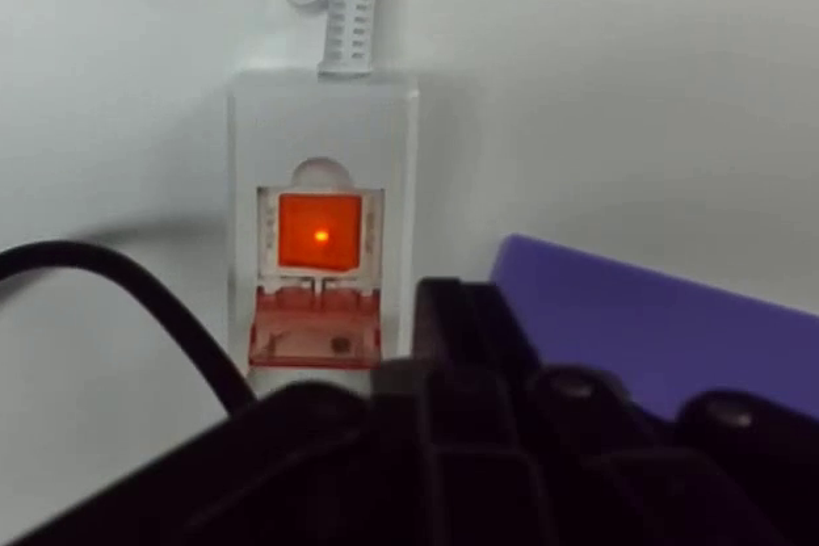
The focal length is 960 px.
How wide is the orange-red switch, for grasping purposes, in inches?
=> 0.8
